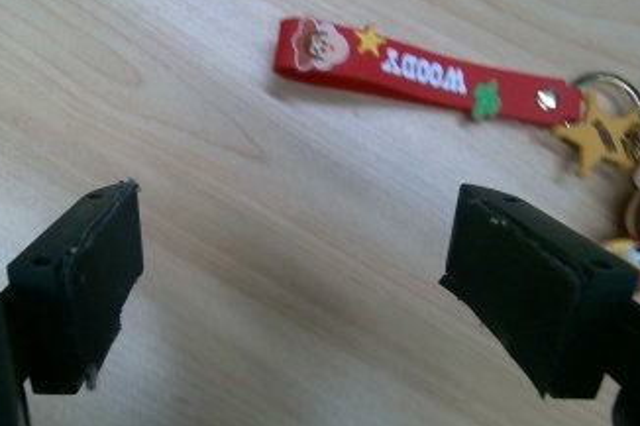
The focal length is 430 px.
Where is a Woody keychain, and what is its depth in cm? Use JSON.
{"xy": [332, 55], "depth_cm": 13.3}
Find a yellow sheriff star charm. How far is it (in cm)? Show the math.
Position in the image: (597, 132)
Opposite edges: (585, 105), (622, 168)
Apparent size = √((622 - 585)² + (168 - 105)²) = 73 px
Real size ≈ 2.5 cm
Depth = focal length × real size / apparent size = 430 × 2.5 / 73 = 14.7 cm
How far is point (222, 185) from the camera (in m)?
0.14
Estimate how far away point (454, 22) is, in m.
0.15
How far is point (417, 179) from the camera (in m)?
0.15
